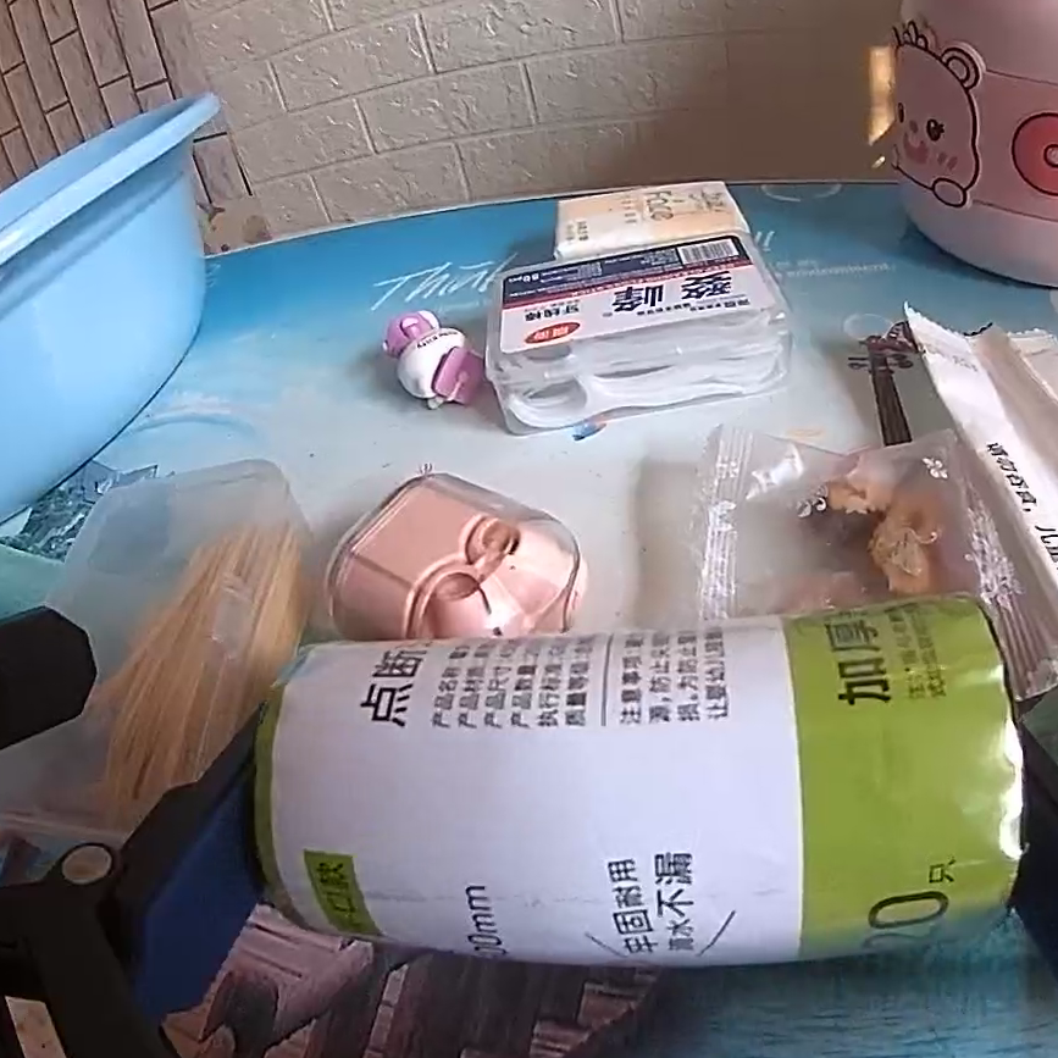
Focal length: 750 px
In physical terms, which is narrower: the small toy or the floss box near column 644, row 344?
The small toy.

The snack packet stays where it is. Does the floss box near column 644, row 344 need to move up or down in the image to get there?
Down.

the spot where the pink earbud case near column 455, row 576 is: what camera-relative move (left/right, up/down, forward/back) gets the small toy near column 431, row 356 there? Report lengths in inches.
Right by 1.0 inches, down by 2.0 inches, back by 3.0 inches.

